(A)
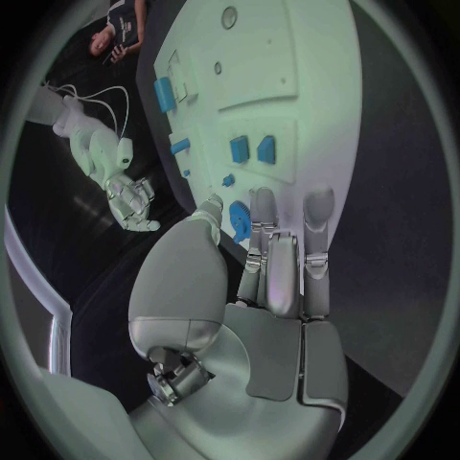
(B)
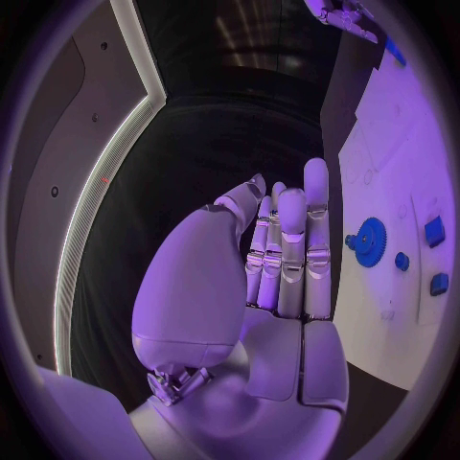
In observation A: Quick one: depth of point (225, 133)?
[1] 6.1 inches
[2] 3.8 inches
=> 1
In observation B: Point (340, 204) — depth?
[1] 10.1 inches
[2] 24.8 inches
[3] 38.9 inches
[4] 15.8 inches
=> 1
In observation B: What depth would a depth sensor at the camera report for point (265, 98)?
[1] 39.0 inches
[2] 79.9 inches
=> 1
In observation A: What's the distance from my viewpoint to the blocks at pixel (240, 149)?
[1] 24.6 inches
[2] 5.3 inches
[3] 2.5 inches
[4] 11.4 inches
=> 2
